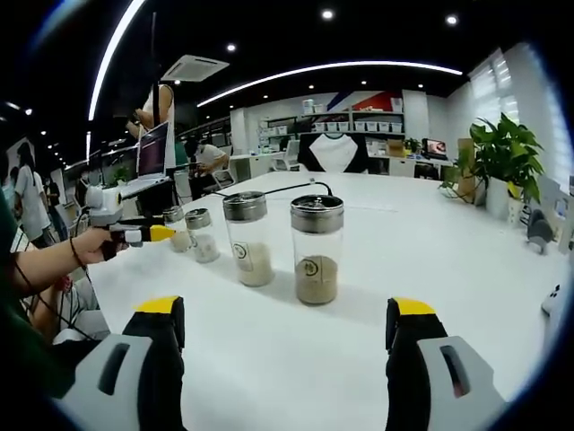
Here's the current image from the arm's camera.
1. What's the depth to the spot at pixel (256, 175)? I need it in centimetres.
Approximately 366cm
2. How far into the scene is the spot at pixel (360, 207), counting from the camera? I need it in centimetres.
Approximately 50cm
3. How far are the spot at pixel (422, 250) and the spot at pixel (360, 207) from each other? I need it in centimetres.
Approximately 25cm
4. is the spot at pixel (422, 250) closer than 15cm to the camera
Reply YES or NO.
NO
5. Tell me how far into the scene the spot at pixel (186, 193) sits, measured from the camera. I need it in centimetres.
Approximately 214cm
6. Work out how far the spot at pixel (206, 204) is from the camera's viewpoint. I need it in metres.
Approximately 0.66m
